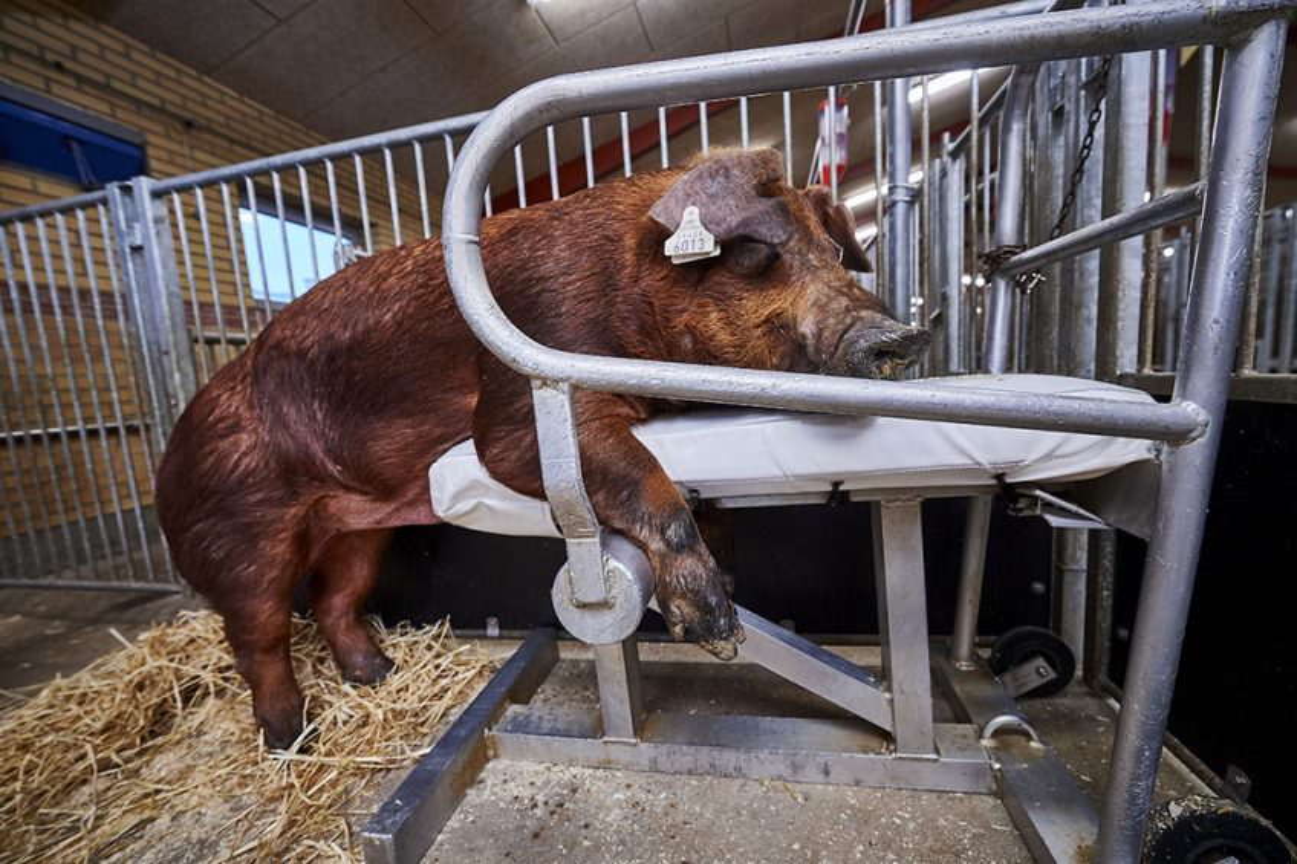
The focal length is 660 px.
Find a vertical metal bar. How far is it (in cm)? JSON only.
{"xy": [135, 395], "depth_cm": 220.7}
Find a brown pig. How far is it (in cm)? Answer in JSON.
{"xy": [439, 389], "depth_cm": 119.4}
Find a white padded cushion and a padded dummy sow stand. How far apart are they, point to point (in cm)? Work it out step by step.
White padded cushion: pixel (820, 454), depth ≈ 89.2 cm
Padded dummy sow stand: pixel (849, 687), depth ≈ 108.8 cm
Offset in the image plane ≈ 40.5 cm
Depth offset = 108.8 − 89.2 = 19.6 cm
Straight-line distance = √(offset in the image plane² + depth offset²) = √(40.5² + 19.6²) = 45.0 cm
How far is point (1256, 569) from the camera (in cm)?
101.6
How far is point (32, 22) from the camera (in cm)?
296.9
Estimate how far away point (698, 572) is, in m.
0.87
